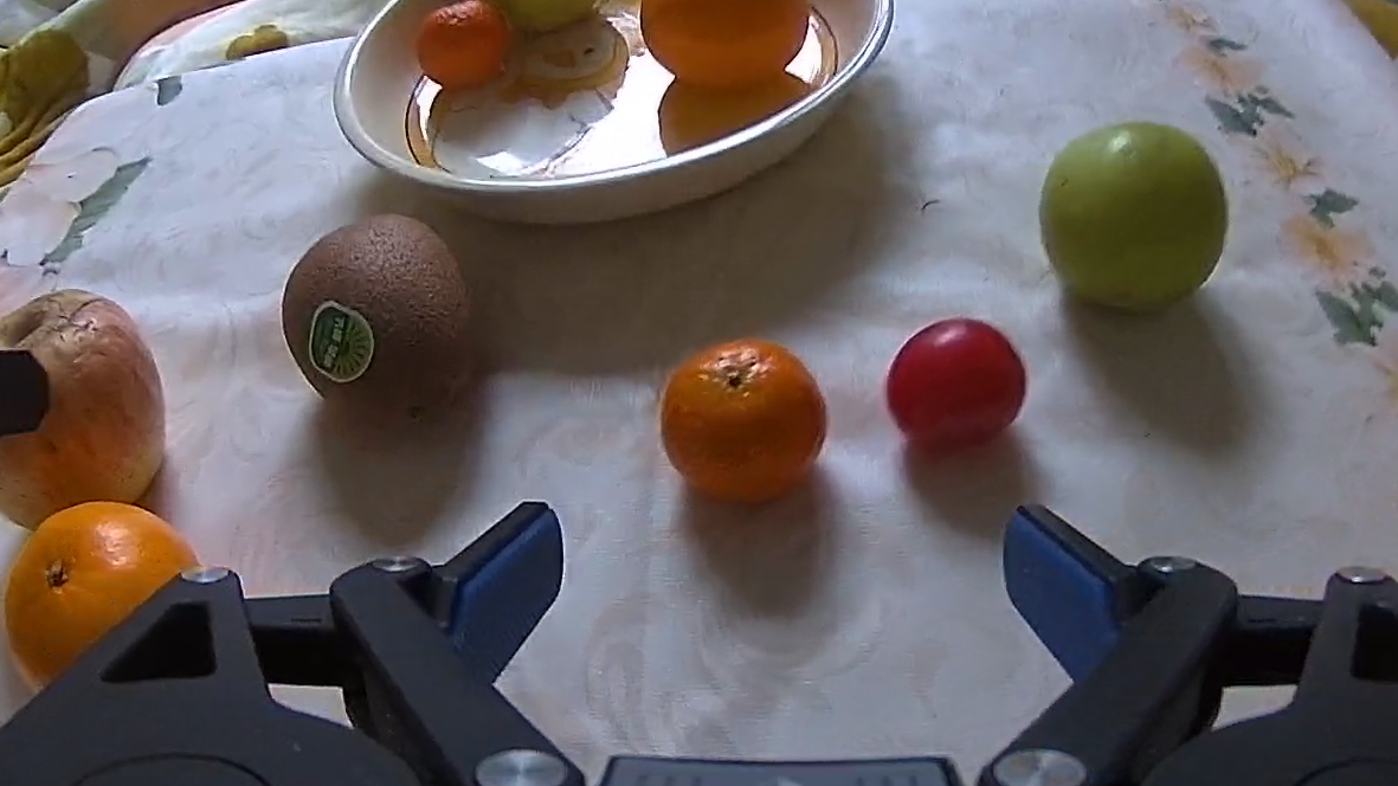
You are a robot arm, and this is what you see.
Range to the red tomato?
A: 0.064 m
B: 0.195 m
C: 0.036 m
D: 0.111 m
B: 0.195 m
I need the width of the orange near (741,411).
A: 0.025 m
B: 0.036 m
B: 0.036 m
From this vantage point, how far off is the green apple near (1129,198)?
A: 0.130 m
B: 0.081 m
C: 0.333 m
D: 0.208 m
D: 0.208 m
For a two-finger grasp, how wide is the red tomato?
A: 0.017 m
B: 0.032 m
B: 0.032 m
